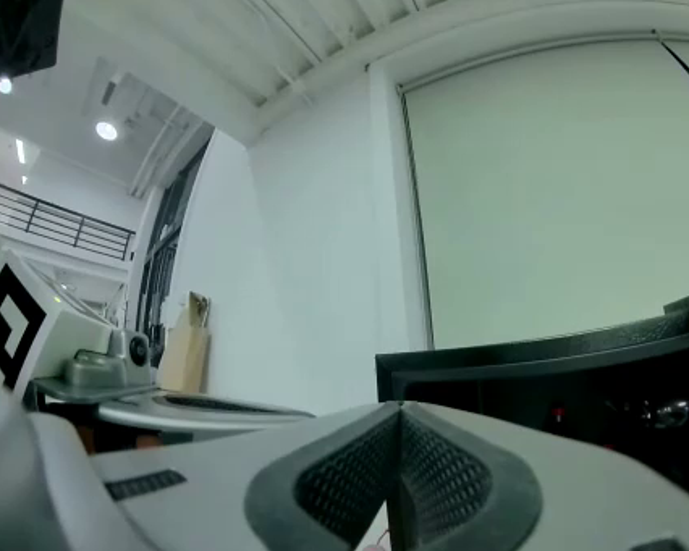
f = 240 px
Comparing the spot at (288, 296) and the spot at (191, 267), the more distant object is the spot at (191, 267).
A straight line from the spot at (298, 76) to the spot at (288, 296) would be 150.9cm long.
The camera sees the spot at (422, 81) at a depth of 117.4cm.
The picture puts the spot at (356, 361) at a depth of 83.0cm.
In this photo, of the spot at (298, 76) and the spot at (345, 120), the more distant one is the spot at (298, 76).
From the viewpoint of this photo, the spot at (587, 362) is 13.7cm away.
The spot at (345, 120) and the spot at (422, 81) sit about 55.0cm from each other.
